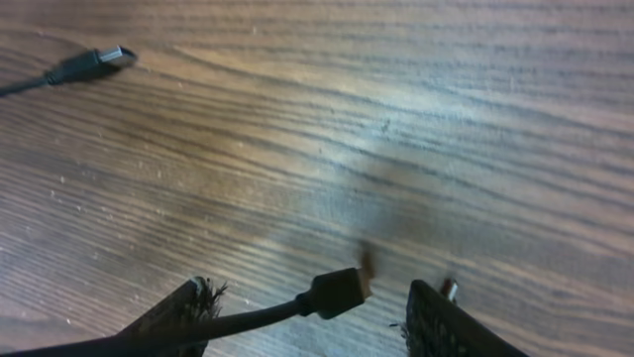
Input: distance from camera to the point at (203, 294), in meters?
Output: Depth: 0.086 m.
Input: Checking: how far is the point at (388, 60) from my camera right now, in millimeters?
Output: Close to 142 mm.
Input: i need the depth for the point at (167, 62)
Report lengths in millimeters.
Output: I'd say 168 mm.
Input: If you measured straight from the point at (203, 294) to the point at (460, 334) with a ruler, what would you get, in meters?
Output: Just about 0.063 m.
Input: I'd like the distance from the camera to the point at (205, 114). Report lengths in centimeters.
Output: Estimated at 16.2 cm.
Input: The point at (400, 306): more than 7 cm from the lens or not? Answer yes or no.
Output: Yes.
